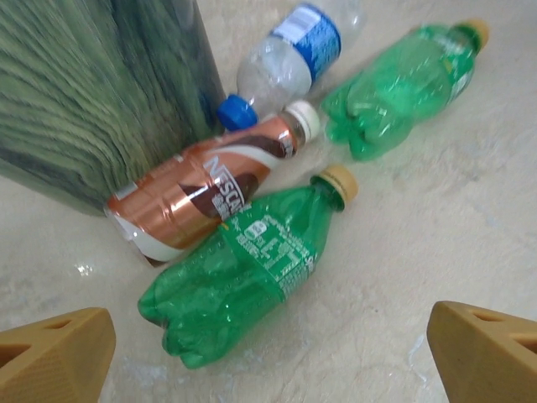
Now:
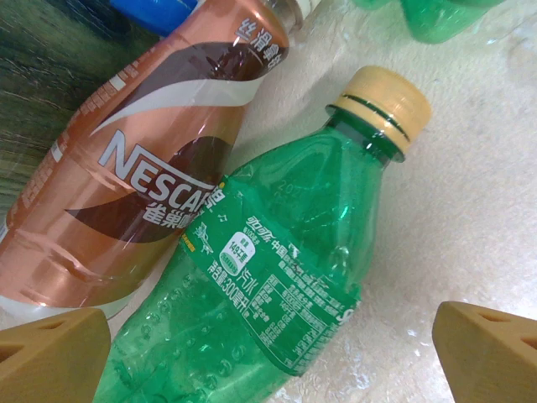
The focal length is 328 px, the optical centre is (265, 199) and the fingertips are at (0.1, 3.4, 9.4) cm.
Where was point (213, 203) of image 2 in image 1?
[244, 210]
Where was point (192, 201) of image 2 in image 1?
[234, 204]
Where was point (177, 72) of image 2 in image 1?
[249, 142]
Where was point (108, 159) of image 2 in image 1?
[208, 166]
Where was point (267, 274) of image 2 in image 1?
[272, 237]
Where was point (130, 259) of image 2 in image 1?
[194, 223]
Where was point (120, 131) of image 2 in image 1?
[217, 156]
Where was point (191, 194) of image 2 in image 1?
[236, 199]
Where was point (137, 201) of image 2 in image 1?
[213, 190]
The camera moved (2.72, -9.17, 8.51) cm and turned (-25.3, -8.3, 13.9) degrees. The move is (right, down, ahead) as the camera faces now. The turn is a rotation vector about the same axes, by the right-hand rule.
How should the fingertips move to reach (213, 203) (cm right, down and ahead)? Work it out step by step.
Same point in image 1: (244, 210)
Lens distortion: small
Without the rotation = (244, 210) rotated by (25.3, 8.3, -13.9) degrees = (277, 58)
Disparity in y = 58 - 203 = -145 px
Pixels from centre = 58 - 199 = -141 px
Depth = (focal length * move down - pixels from centre * move ahead) / disparity = (328 * (-9.17) - (-141) * 8.51) / (-145) = (-3007.76 - (-1199.91)) / (-145) = -1807.85 / (-145) = 12.5 cm
Right of the camera = (x - centre x) * depth / focal length = (213 - 265) * 12.5 / 328 = -2.0 cm
Down from the camera = (y - centre y) * depth / focal length = (203 - 199) * 12.5 / 328 = 0.2 cm
From the fingertips = (right, down, depth) - fingertips = (-2.0, 0.2, 12.5) - (0.1, 3.4, 9.4) = (-2.1, -3.2, 3.1) cm
Between the fingers? no
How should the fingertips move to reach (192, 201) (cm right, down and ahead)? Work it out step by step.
Same point in image 1: (234, 204)
Lens distortion: small
Without the rotation = (234, 204) rotated by (25.3, 8.3, -13.9) degrees = (265, 54)
Disparity in y = 54 - 201 = -147 px
Pixels from centre = 54 - 199 = -145 px
Depth = (focal length * move down - pixels from centre * move ahead) / disparity = (328 * (-9.17) - (-145) * 8.51) / (-147) = (-3007.76 - (-1233.95)) / (-147) = -1773.81 / (-147) = 12.1 cm
Right of the camera = (x - centre x) * depth / focal length = (192 - 265) * 12.1 / 328 = -2.7 cm
Down from the camera = (y - centre y) * depth / focal length = (201 - 199) * 12.1 / 328 = 0.1 cm
From the fingertips = (right, down, depth) - fingertips = (-2.7, 0.1, 12.1) - (0.1, 3.4, 9.4) = (-2.8, -3.3, 2.7) cm
Between the fingers? no
